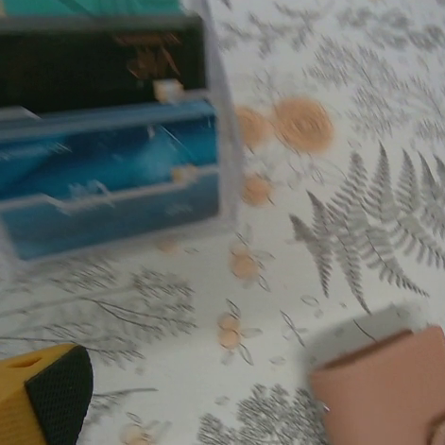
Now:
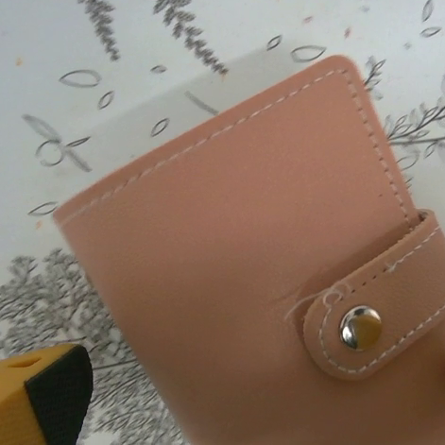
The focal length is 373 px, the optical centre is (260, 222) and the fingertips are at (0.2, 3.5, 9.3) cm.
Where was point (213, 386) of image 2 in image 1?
out of view
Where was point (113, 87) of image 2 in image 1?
[323, 309]
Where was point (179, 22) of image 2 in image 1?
[355, 287]
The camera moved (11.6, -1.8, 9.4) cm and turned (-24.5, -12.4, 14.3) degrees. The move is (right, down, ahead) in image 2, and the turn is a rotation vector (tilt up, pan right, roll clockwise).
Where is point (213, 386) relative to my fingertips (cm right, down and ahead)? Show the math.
Match in image 1: out of view, so can't triangulate
Depth ≈ 8.4 cm
Right of the camera = (x - centre x) × depth / focal length = (213 - 260) × 8.4 / 373 = -1.1 cm
Down from the camera = (y - centre y) × depth / focal length = (386 - 222) × 8.4 / 373 = 3.7 cm
Offset = (right, down, depth) - fingertips = (-1.1, 3.7, 8.4) - (0.2, 3.5, 9.3) = (-1.3, 0.2, -0.9) cm
Between the fingers? yes
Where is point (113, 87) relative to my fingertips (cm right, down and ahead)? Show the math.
Match in image 1: (323, 309)
Lens distortion: small
Corrected for the turn = (323, 309) rotated by (24.5, 12.4, -14.3) degrees = (412, 118)
Parallax in x = 412 - 113 = 299 px
Pixels from centre = 412 - 260 = 152 px
Depth = (focal length × move right - pixels from centre × move ahead) / parallax = (373 × 11.6 - 152 × 9.4) / 299 = (4326.8 - 1428.8) / 299 = 2898 / 299 = 9.7 cm
Right of the camera = (x - centre x) × depth / focal length = (113 - 260) × 9.7 / 373 = -3.8 cm
Down from the camera = (y - centre y) × depth / focal length = (87 - 222) × 9.7 / 373 = -3.5 cm
Offset = (right, down, depth) - fingertips = (-3.8, -3.5, 9.7) - (0.2, 3.5, 9.3) = (-4.0, -7.0, 0.4) cm
Between the fingers? no
